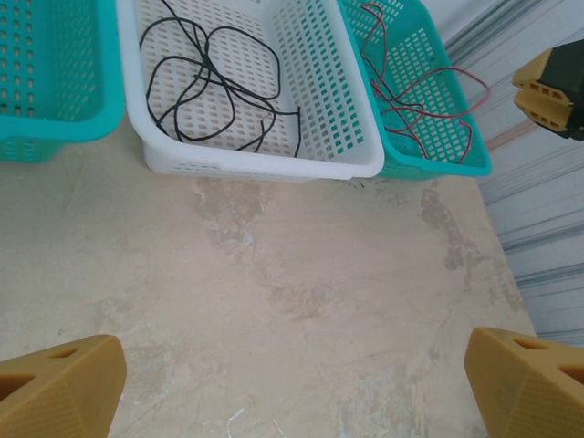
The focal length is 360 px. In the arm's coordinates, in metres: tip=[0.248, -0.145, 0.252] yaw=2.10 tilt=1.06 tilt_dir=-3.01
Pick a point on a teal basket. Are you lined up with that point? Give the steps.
Teal basket: pixel (61, 88)
Where the gripper would land if lowered straight down: (115, 379)
Offset right in the image ≈ -0.097 m
Offset up in the image ≈ 0.217 m
Image right, in the arm's axes = (cos(yaw), sin(yaw)) = (cos(2.10), sin(2.10)) = (-0.505, 0.863)
Image up, in the arm's axes = (-sin(yaw), cos(yaw)) = (-0.863, -0.505)
Move = offset right × image right + offset up × image up = -0.097 × (-0.505, 0.863) + 0.217 × (-0.863, -0.505) = (-0.138, -0.193) m
Goal = tip + move = (0.248, -0.145) + (-0.138, -0.193) = (0.110, -0.338) m
Distance to move = √((-0.138)² + (-0.193)²) = 0.237 m
Lined up (within 0.02 m)? 0.237 ≥ 0.02, so no
